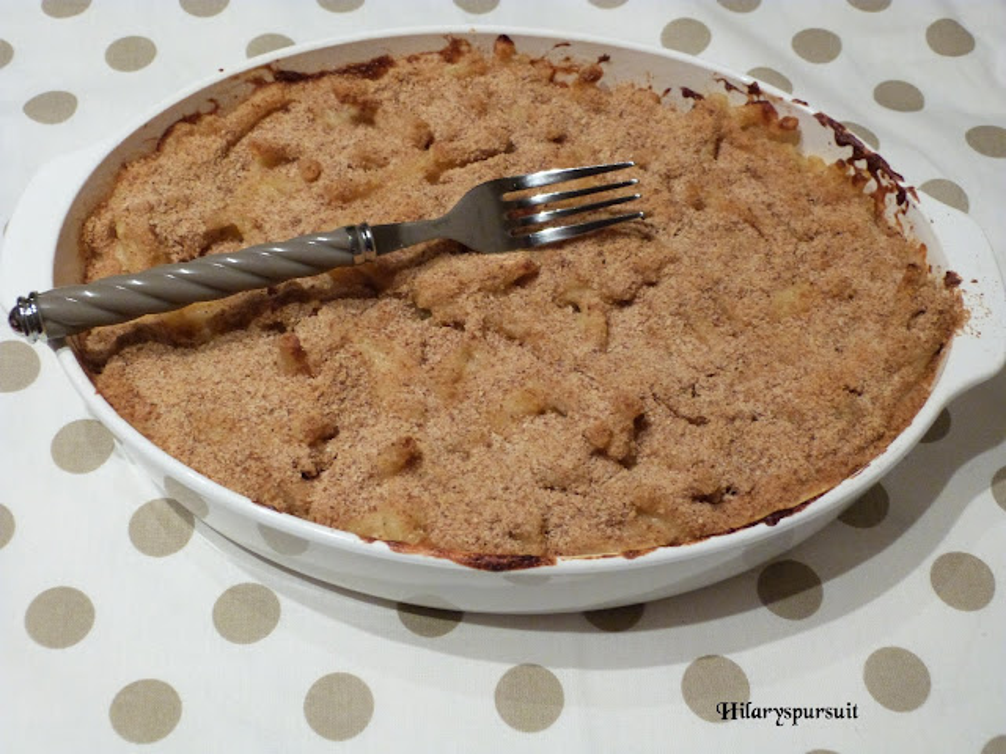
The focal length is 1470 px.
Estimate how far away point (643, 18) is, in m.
0.656
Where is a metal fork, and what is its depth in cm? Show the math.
Location: (324, 252)
Edge pixels: (8, 318), (635, 181)
Size in the image = sqrt((635 - 8)^2 + (318 - 181)^2) = 642 px
Actual size ≈ 19.9 cm
Depth = focal length * actual size / size in the image = 1470 * 19.9 / 642 = 45.6 cm
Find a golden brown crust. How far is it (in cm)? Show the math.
Location: (516, 341)
Edge pixels: (88, 272), (943, 341)
Size in the image = sqrt((943 - 88)^2 + (341 - 272)^2) = 858 px
Actual size ≈ 27.5 cm
Depth = focal length * actual size / size in the image = 1470 * 27.5 / 858 = 47.1 cm
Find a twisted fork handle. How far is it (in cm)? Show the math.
Location: (186, 283)
Edge pixels: (10, 321), (371, 239)
Size in the image = sqrt((371 - 10)^2 + (321 - 239)^2) = 370 px
Actual size ≈ 11.4 cm
Depth = focal length * actual size / size in the image = 1470 * 11.4 / 370 = 45.3 cm
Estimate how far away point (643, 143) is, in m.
0.526
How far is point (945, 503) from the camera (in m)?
0.501
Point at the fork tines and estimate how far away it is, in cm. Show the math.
Location: (566, 209)
Edge pixels: (511, 214), (637, 183)
Size in the image = sqrt((637 - 511)^2 + (214 - 183)^2) = 130 px
Actual size ≈ 4.3 cm
Depth = focal length * actual size / size in the image = 1470 * 4.3 / 130 = 48.6 cm
